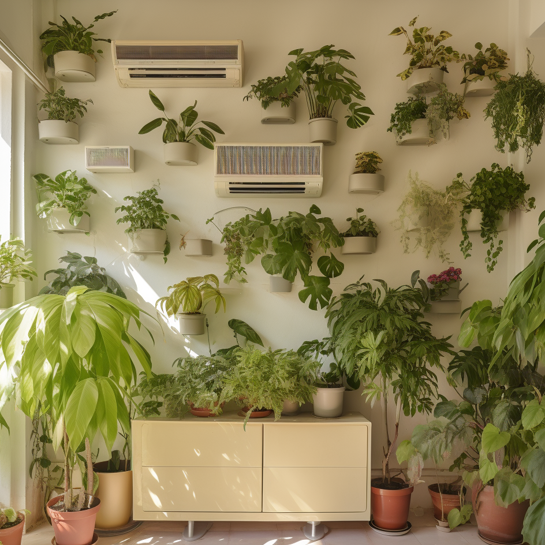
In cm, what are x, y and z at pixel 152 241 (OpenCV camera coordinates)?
(-77, -20, 302)

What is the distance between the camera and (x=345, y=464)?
2756 mm

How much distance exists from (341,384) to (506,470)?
3.31ft

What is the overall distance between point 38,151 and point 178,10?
53.2 inches

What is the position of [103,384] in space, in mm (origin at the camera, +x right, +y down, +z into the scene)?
(-839, 554, 2320)

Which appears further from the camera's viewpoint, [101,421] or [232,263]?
[232,263]

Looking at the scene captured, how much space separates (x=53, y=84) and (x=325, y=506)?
128 inches

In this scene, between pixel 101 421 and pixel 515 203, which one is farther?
pixel 515 203

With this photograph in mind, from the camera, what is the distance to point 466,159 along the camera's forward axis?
10.7ft

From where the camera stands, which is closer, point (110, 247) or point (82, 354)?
point (82, 354)

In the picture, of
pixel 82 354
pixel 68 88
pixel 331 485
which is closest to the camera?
pixel 82 354

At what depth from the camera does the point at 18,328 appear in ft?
7.54

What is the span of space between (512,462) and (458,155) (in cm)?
199

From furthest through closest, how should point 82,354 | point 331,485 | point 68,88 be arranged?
point 68,88
point 331,485
point 82,354

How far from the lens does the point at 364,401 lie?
317 cm

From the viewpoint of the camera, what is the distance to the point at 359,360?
2.72 metres

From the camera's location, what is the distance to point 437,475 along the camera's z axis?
10.3 feet

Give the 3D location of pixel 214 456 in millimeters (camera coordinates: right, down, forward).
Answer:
(-340, 1079, 2742)

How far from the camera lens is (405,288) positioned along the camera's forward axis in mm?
3215

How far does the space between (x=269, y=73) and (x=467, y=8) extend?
4.69 feet

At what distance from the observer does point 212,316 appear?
3229 mm

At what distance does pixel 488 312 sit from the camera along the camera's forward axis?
2.79m

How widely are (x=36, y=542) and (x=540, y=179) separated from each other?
3883mm
